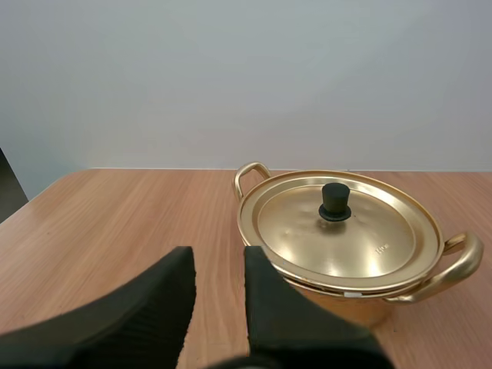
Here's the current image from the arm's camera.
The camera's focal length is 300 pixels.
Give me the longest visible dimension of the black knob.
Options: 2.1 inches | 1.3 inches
1.3 inches
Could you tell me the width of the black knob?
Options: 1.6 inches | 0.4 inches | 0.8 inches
0.8 inches
